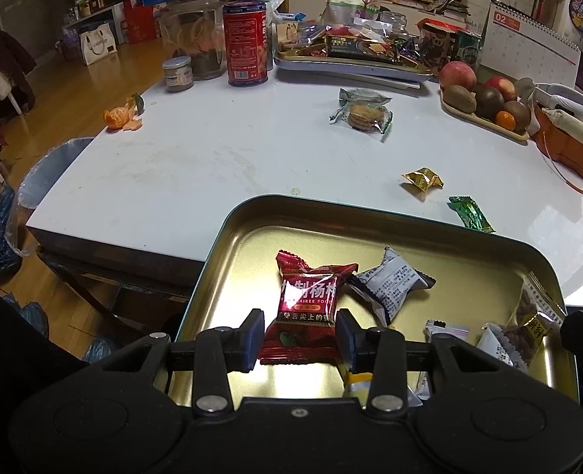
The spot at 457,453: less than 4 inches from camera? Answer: Yes
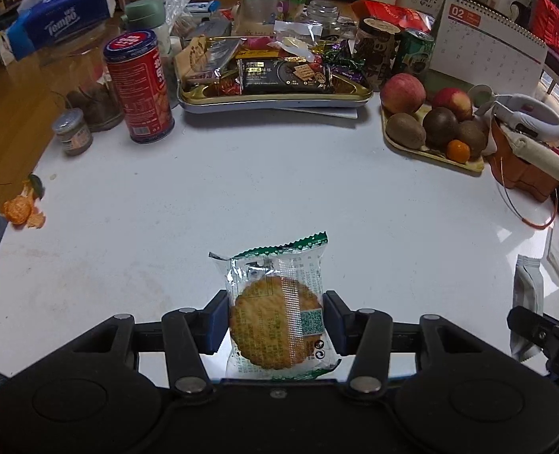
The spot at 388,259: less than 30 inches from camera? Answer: Yes
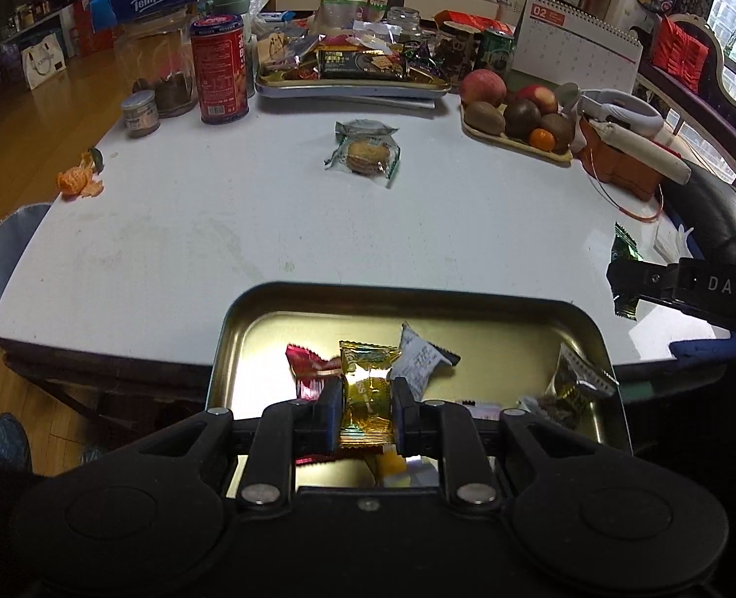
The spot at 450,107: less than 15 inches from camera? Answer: No
